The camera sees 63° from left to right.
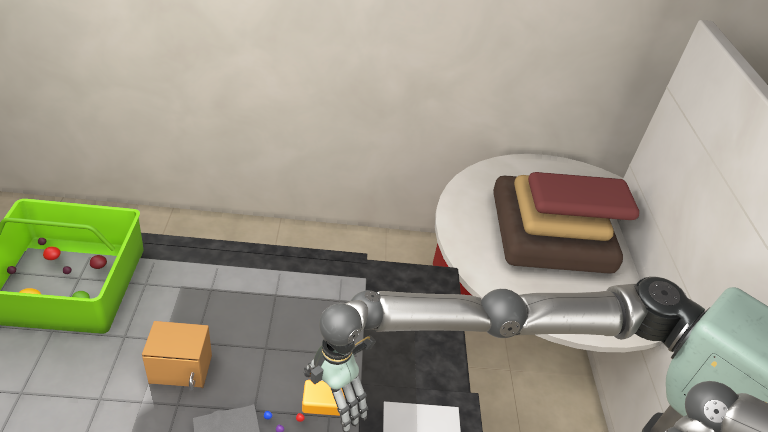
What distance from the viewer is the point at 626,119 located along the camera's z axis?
10.047ft

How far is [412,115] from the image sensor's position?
3.065 meters

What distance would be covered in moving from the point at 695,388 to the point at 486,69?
7.181ft

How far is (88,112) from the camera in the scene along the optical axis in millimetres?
3081

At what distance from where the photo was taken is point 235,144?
10.490ft

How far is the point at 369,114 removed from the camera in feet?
10.056

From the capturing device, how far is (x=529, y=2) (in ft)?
8.781

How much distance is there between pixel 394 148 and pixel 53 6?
166.7cm

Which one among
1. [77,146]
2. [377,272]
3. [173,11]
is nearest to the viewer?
[377,272]

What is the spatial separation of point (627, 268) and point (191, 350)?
1.807 meters

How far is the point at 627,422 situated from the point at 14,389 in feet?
7.378

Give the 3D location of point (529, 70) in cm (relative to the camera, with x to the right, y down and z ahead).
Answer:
(67.4, -67.4, 289.2)

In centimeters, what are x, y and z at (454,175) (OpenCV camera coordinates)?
(37.4, -21.5, 331.1)

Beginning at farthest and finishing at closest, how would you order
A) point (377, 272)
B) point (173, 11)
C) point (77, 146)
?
point (77, 146), point (173, 11), point (377, 272)

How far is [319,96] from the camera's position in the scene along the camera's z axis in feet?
9.847

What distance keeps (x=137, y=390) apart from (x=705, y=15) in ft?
8.761

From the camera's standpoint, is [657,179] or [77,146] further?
[77,146]

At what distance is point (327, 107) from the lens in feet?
9.979

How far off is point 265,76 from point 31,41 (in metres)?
1.055

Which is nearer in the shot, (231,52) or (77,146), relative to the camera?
(231,52)

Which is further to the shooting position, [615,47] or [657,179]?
[615,47]

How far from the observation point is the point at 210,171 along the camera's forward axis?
331.7 cm

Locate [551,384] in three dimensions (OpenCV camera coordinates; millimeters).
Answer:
(781, 786, 2914)
